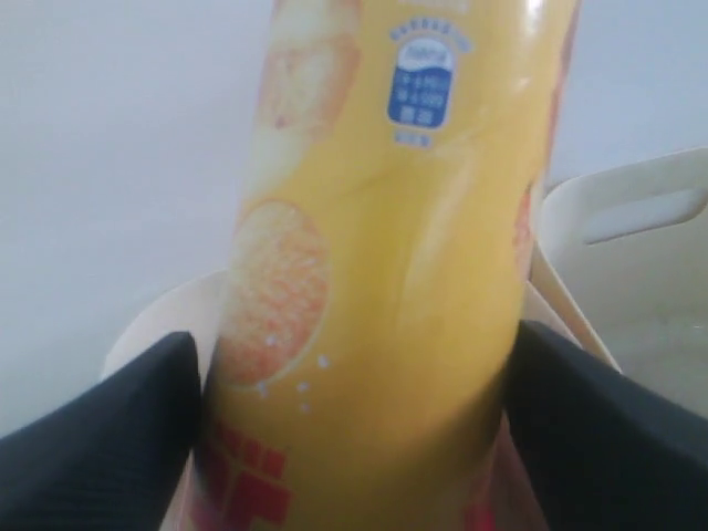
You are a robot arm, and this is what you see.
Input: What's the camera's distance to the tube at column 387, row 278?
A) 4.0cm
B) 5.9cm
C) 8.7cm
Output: C
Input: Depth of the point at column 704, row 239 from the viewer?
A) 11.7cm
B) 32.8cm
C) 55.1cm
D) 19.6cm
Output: B
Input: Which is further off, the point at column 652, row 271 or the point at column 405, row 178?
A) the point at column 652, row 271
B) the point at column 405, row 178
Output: A
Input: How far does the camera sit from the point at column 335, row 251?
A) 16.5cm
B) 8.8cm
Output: B
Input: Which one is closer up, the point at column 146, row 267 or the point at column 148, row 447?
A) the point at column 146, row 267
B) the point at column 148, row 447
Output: B
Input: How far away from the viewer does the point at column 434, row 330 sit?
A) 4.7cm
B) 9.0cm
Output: B
